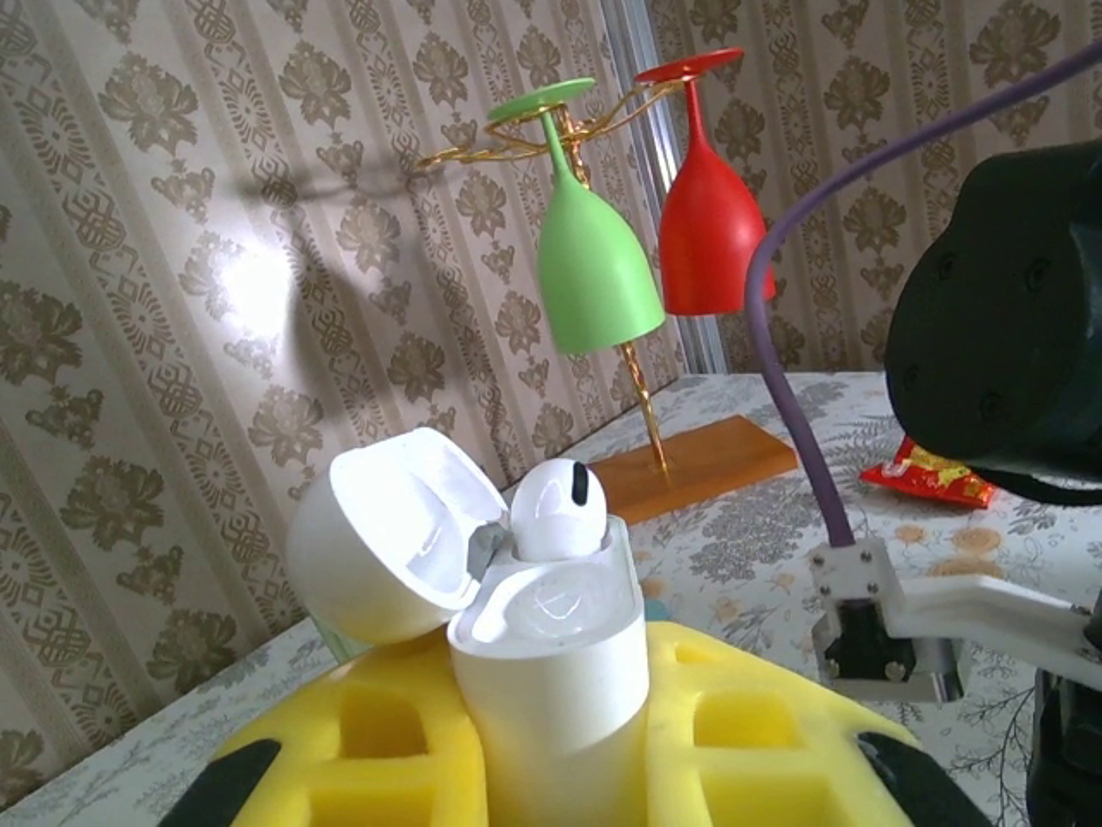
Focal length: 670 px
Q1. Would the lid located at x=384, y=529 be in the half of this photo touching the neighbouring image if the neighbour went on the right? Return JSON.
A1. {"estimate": "no"}

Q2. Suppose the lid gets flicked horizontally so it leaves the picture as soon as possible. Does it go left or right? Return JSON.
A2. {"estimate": "left"}

